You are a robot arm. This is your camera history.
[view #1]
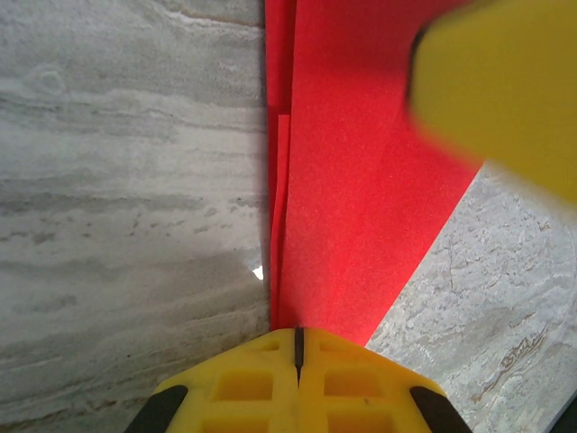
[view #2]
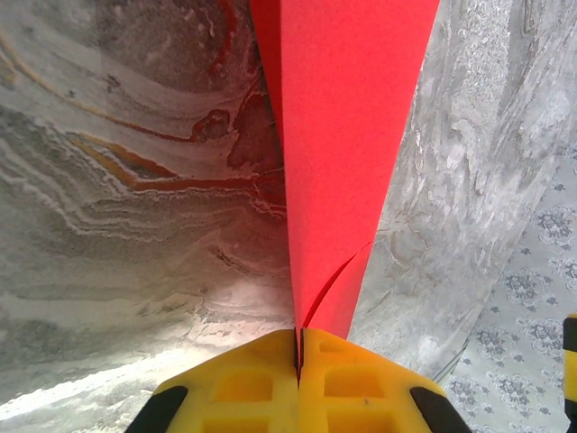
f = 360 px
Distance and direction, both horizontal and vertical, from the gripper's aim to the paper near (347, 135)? right 1.5 cm / up 4.7 cm
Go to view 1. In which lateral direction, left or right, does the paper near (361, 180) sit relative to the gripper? right
